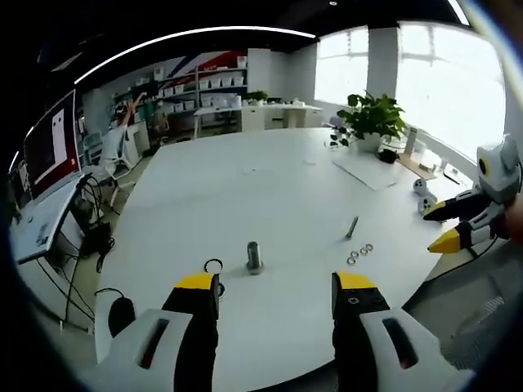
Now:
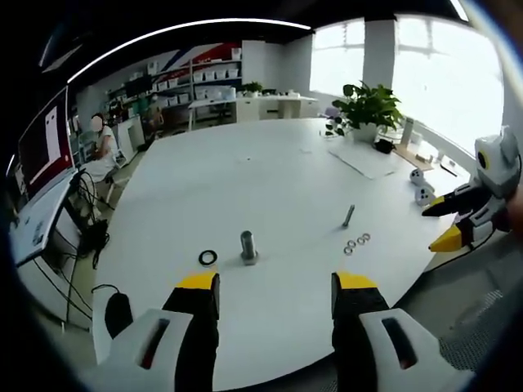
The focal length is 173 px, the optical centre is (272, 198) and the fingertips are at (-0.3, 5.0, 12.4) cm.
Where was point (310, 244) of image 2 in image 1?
[313, 255]
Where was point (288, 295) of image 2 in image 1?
[292, 304]
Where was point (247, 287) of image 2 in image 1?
[251, 296]
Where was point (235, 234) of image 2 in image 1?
[241, 244]
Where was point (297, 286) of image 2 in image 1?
[300, 295]
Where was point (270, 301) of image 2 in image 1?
[273, 310]
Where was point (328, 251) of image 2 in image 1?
[331, 262]
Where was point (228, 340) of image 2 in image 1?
[231, 346]
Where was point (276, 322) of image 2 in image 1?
[279, 330]
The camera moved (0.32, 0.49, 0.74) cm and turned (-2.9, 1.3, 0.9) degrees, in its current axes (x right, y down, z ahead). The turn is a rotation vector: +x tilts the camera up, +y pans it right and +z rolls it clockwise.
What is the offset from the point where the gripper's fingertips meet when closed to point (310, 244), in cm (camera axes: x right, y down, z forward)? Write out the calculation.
Match in image 1: (313, 255)
Lens distortion: small
Without the rotation = (313, 255) rotated by (2.9, -1.3, -0.9) degrees = (309, 245)
Parallax in x = 309 − 310 = -1 px, too small to triangulate
Depth ≈ 31.8 cm
Right of the camera ≈ 7.1 cm
Down from the camera ≈ 8.9 cm
From the fingertips = (right, down, depth) − fingertips = (7.1, 8.9, 31.8) − (-0.3, 5.0, 12.4) = (7.4, 3.9, 19.4) cm
Would the fingertips close on that exact spot? no
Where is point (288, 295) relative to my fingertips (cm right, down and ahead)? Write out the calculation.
Match in image 1: (292, 304)
Lens distortion: too large to triangulate
Depth ≈ 23.9 cm
Right of the camera ≈ 2.5 cm
Down from the camera ≈ 15.1 cm
From the fingertips = (right, down, depth) − fingertips = (2.5, 15.1, 23.9) − (-0.3, 5.0, 12.4) = (2.8, 10.1, 11.5) cm
Would the fingertips close on that exact spot? no
